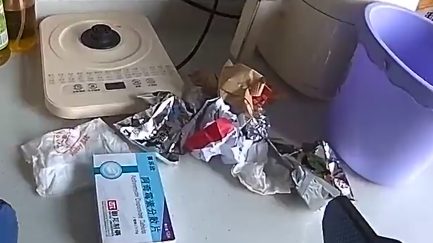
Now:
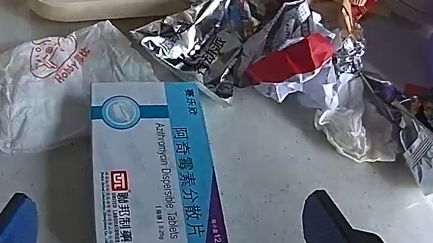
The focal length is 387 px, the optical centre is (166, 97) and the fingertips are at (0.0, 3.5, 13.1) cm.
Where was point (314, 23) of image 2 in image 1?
[223, 111]
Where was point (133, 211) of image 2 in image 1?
[120, 220]
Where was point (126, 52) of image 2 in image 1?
[111, 137]
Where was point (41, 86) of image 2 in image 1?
[61, 158]
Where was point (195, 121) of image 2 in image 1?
[153, 173]
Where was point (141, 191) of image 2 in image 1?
[124, 210]
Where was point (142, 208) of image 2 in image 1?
[125, 219]
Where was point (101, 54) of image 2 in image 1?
[96, 138]
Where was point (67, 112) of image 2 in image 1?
[78, 173]
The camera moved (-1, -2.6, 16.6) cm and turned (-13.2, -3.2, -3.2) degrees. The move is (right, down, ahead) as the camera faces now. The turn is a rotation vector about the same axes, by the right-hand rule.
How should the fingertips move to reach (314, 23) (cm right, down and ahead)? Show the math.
In image 1: (223, 111)
Lens distortion: too large to triangulate
Depth ≈ 23.1 cm
Right of the camera ≈ 9.4 cm
Down from the camera ≈ -4.8 cm
Offset = (right, down, depth) − fingertips = (9.4, -4.8, 23.1) − (0.0, 3.5, 13.1) = (9.4, -8.3, 10.0) cm
Between the fingers? no
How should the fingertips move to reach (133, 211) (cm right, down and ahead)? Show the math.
In image 1: (120, 220)
Lens distortion: small
Corrected for the turn = (120, 220) rotated by (13.2, 3.2, 3.2) degrees = (139, 125)
Shift in y = 125 − 211 = -86 px
Pixels from centre = 125 − 97 = 28 px
Depth = (focal length × move down − pixels from centre × move ahead) ÷ shift = (387 × (-2.6) − 28 × 16.6) ÷ (-86) = (-1006.2 − 464.8) ÷ (-86) = -1471 ÷ (-86) = 17.1 cm
Right of the camera = (x − centre x) × depth ÷ focal length = (133 − 166) × 17.1 ÷ 387 = -1.5 cm
Down from the camera = (y − centre y) × depth ÷ focal length = (211 − 97) × 17.1 ÷ 387 = 5.0 cm
Offset = (right, down, depth) − fingertips = (-1.5, 5.0, 17.1) − (0.0, 3.5, 13.1) = (-1.5, 1.5, 4.0) cm
Between the fingers? no
